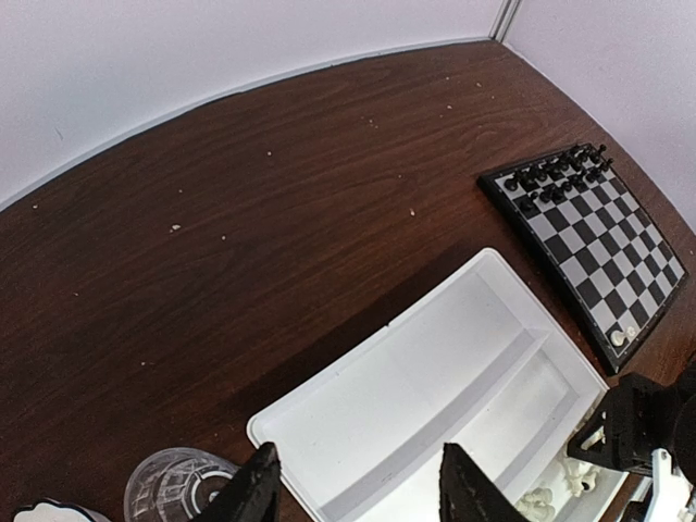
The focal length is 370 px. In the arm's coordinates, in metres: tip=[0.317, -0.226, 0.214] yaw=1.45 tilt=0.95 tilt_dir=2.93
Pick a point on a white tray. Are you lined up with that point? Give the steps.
White tray: pixel (474, 369)
Spot straight below the gripper: (326, 460)
Offset right in the picture ≈ 0.133 m
Offset up in the picture ≈ 0.081 m
Picture right, in the arm's axes = (cos(yaw), sin(yaw)) = (cos(1.45), sin(1.45)) = (0.121, 0.993)
Picture up, in the arm's axes = (-sin(yaw), cos(yaw)) = (-0.993, 0.121)
Move = offset right * picture right + offset up * picture up = 0.133 * (0.121, 0.993) + 0.081 * (-0.993, 0.121) = (-0.064, 0.142) m
New position = tip + move = (0.317, -0.226) + (-0.064, 0.142) = (0.253, -0.084) m
Length of the move = sqrt((-0.064)^2 + 0.142^2) = 0.156 m
Lined up (within 0.02 m)? 0.156 >= 0.02, so no
